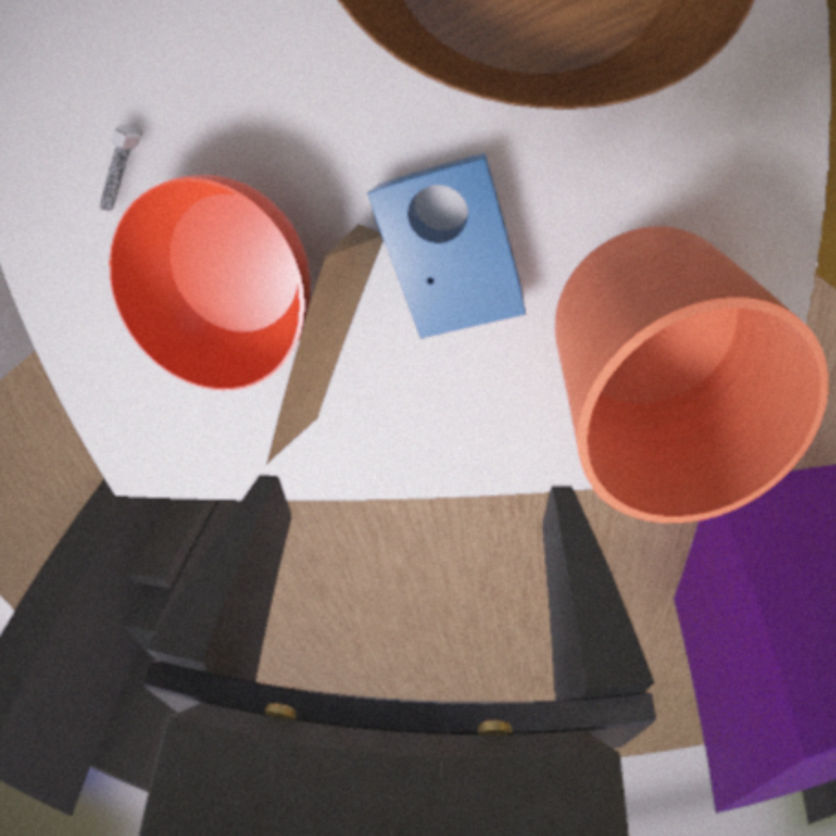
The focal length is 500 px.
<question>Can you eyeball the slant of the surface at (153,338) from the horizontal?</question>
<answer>81°.</answer>
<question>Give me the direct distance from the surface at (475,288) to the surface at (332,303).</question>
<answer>67mm.</answer>
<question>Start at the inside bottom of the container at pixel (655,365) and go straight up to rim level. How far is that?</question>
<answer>90mm.</answer>
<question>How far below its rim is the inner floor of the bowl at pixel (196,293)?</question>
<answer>37mm.</answer>
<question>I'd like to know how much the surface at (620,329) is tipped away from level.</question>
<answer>90°.</answer>
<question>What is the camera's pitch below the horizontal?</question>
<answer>53°.</answer>
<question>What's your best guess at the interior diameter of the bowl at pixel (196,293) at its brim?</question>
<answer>109mm.</answer>
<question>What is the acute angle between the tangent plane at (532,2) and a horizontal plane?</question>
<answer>0°.</answer>
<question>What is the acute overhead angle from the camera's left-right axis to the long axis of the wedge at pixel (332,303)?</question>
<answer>68°.</answer>
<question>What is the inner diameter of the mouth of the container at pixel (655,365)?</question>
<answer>103mm.</answer>
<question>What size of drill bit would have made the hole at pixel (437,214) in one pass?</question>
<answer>27mm.</answer>
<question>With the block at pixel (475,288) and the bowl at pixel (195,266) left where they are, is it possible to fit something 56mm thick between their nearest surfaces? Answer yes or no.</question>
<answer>No.</answer>
